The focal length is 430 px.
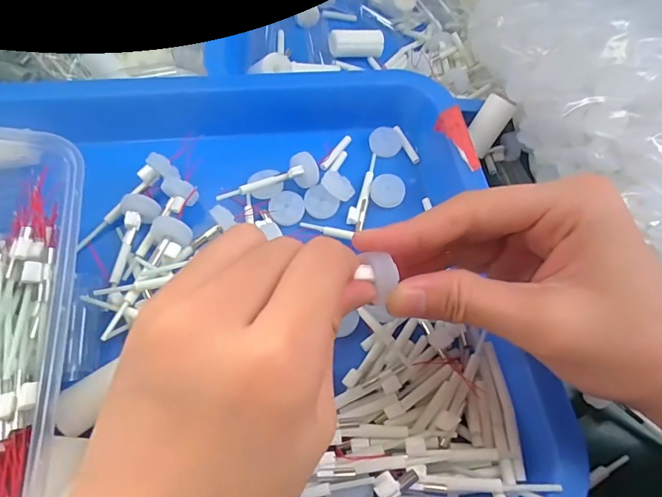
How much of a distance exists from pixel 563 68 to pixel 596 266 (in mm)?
177

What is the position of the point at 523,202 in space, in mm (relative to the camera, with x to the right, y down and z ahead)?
(66, -16, 149)

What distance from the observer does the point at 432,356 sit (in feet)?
0.71

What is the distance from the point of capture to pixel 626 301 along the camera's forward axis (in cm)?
13.8

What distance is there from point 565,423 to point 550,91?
19.4 centimetres

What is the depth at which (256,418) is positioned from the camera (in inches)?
3.92

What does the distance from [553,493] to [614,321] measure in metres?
0.08

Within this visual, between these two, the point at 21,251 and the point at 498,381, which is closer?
the point at 21,251

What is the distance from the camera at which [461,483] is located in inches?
7.04

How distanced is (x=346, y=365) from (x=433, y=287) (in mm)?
82

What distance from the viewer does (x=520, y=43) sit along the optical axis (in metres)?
0.29

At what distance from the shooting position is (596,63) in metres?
0.25

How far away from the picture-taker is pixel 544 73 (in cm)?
27.0

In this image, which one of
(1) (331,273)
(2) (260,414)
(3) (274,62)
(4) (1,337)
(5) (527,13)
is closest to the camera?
(2) (260,414)

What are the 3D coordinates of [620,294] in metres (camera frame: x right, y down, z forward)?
(0.093, 0.015, 0.139)

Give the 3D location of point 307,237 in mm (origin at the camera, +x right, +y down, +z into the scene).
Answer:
(-14, -6, 252)

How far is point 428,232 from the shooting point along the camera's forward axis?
15.5 centimetres

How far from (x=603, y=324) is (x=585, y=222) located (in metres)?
0.03

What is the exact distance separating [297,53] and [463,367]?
0.861ft

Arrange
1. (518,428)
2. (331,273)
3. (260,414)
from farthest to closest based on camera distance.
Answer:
(518,428) → (331,273) → (260,414)

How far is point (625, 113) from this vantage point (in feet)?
0.78

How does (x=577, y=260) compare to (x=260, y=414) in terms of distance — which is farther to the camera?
(x=577, y=260)

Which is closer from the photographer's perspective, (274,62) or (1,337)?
(1,337)
